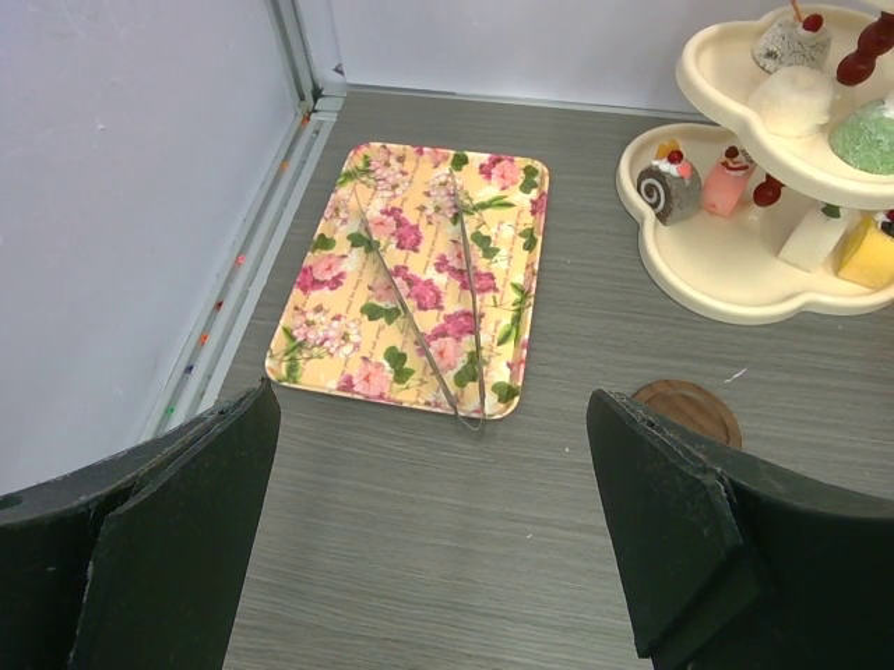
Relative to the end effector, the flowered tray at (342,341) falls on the left.
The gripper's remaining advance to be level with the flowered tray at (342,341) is 0.222 meters.
